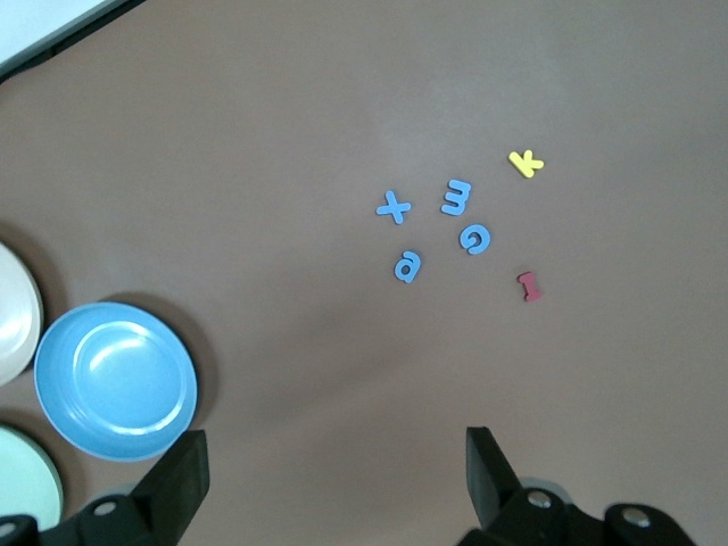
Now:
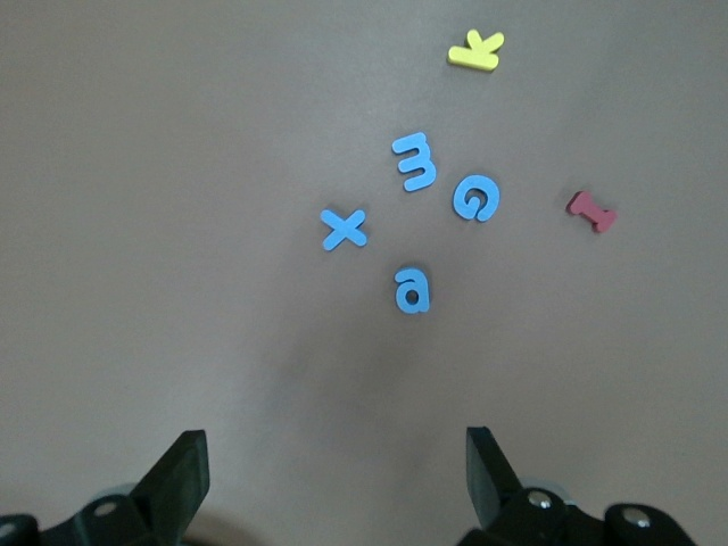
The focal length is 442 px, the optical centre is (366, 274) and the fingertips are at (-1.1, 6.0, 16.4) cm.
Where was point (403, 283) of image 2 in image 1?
[406, 259]
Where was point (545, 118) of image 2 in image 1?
[537, 221]
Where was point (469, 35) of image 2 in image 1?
[526, 152]
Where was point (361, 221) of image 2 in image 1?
[406, 210]
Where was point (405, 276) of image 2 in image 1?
[409, 256]
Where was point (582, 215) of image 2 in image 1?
[523, 285]
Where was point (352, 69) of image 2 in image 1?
[456, 126]
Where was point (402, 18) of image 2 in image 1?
[499, 118]
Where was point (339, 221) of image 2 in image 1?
[394, 202]
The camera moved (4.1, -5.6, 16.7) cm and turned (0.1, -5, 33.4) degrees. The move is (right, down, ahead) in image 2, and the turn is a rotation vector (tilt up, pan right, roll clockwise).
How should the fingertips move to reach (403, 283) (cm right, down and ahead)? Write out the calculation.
Same point in image 1: (406, 259)
Lens distortion: small
Without the rotation = (406, 259) rotated by (-0.1, 5, -33.4) degrees = (428, 229)
Shift in y = 229 − 283 = -54 px
Pixels from centre = 229 − 274 = -45 px
Depth = (focal length × move down − pixels from centre × move ahead) / shift = (442 × (-5.6) − (-45) × 16.7) / (-54) = (-2475.2 − (-751.5)) / (-54) = -1723.7 / (-54) = 31.9 cm
Right of the camera = (x − centre x) × depth / focal length = (403 − 366) × 31.9 / 442 = 2.7 cm
Down from the camera = (y − centre y) × depth / focal length = (283 − 274) × 31.9 / 442 = 0.6 cm
Offset = (right, down, depth) − fingertips = (2.7, 0.6, 31.9) − (-1.1, 6.0, 16.4) = (3.8, -5.4, 15.5) cm
Between the fingers? no
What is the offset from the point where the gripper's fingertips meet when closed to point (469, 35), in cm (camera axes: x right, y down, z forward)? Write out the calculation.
Same point in image 1: (526, 152)
Lens distortion: small
Without the rotation = (526, 152) rotated by (-0.1, 5, -33.4) degrees = (471, 69)
Shift in y = 69 − 35 = 34 px
Pixels from centre = 69 − 274 = -205 px
Depth = (focal length × move down − pixels from centre × move ahead) / shift = (442 × (-5.6) − (-205) × 16.7) / 34 = (-2475.2 − (-3423.5)) / 34 = 948.3 / 34 = 27.9 cm
Right of the camera ≈ 6.6 cm
Down from the camera ≈ -15.3 cm
Offset = (right, down, depth) − fingertips = (6.6, -15.3, 27.9) − (-1.1, 6.0, 16.4) = (7.7, -21.3, 11.5) cm
Between the fingers? no
